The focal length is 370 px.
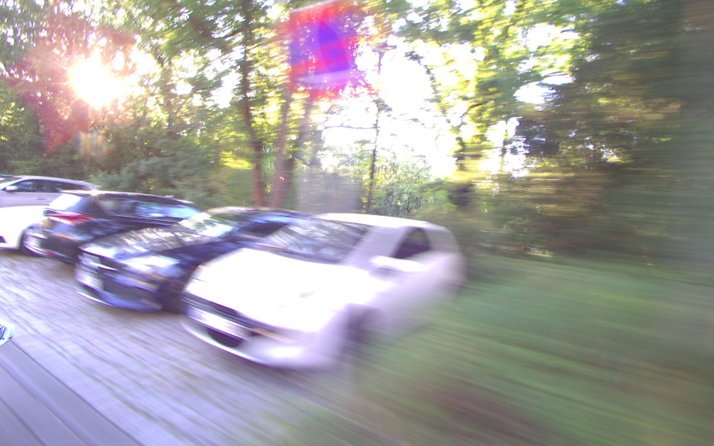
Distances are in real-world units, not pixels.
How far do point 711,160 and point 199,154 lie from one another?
1840 centimetres

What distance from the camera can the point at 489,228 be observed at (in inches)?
274

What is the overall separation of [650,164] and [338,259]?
4.64 meters

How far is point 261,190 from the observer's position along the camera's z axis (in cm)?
1134

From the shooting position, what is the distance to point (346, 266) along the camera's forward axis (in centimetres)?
366

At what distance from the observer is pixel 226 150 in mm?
17799

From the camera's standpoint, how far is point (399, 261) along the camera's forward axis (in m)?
4.52

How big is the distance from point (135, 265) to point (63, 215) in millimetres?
2761

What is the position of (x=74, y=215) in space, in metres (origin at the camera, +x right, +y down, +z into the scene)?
(-4.64, -0.27, 5.99)

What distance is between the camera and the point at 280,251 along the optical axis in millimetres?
4219

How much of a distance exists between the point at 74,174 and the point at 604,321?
2552 centimetres

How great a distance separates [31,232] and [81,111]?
50.9ft

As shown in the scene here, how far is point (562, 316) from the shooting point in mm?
2859

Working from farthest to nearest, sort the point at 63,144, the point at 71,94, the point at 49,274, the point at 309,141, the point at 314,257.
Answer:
the point at 63,144 → the point at 71,94 → the point at 309,141 → the point at 49,274 → the point at 314,257

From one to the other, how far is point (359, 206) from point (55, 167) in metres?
17.9

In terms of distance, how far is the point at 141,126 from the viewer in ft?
76.2

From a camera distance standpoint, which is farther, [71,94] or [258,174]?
[71,94]

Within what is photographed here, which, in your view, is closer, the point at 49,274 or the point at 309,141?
the point at 49,274

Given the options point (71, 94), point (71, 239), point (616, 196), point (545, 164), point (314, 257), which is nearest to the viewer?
point (314, 257)

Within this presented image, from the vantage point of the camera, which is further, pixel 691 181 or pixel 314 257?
pixel 314 257

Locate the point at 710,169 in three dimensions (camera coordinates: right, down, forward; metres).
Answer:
(2.52, -0.44, 2.63)

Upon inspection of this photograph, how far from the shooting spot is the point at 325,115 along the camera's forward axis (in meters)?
2.21

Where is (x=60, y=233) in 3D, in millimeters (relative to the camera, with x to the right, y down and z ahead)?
(-4761, 16, 5864)
